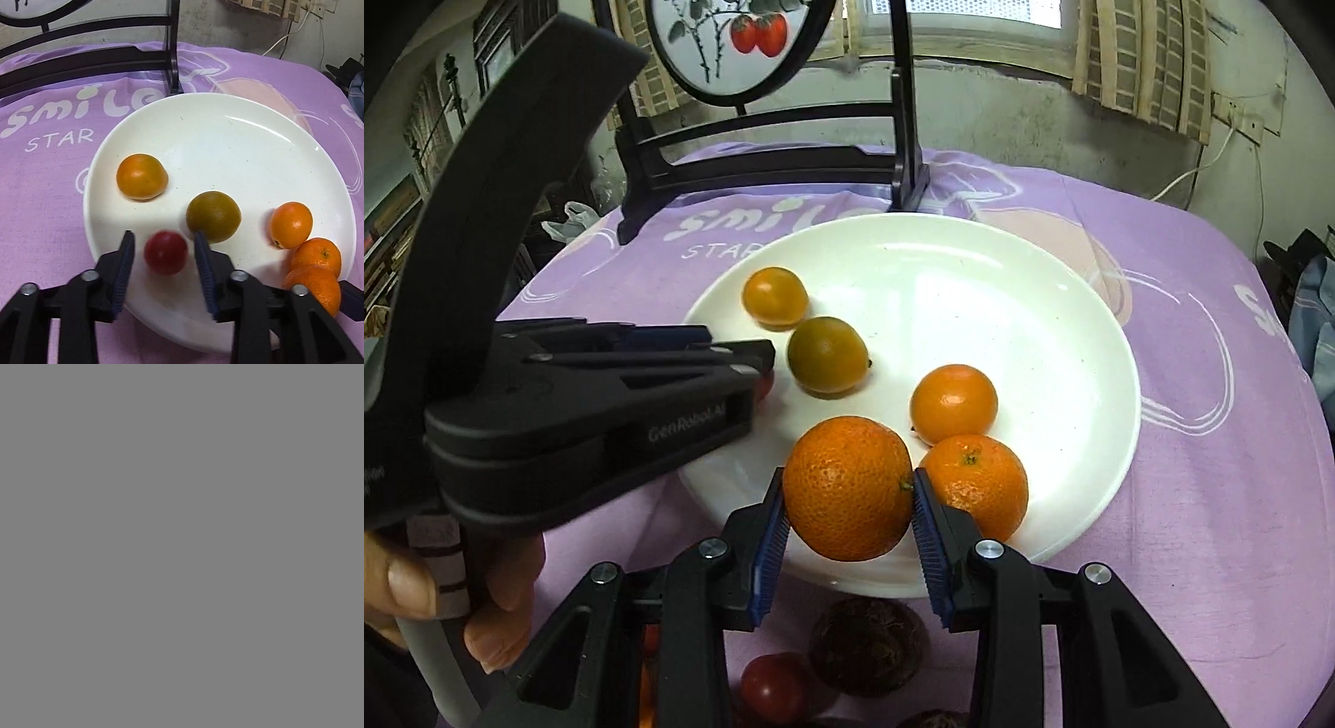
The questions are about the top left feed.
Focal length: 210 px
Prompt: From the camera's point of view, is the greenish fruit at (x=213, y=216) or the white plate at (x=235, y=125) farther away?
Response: the white plate

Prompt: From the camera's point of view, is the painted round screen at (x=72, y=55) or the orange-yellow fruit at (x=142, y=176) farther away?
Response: the painted round screen

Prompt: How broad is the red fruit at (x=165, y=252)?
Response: roughly 2.9 centimetres

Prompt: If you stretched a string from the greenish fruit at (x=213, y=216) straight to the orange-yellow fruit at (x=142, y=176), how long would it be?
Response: roughly 5.9 centimetres

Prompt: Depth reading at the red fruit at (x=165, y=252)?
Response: roughly 12.6 centimetres

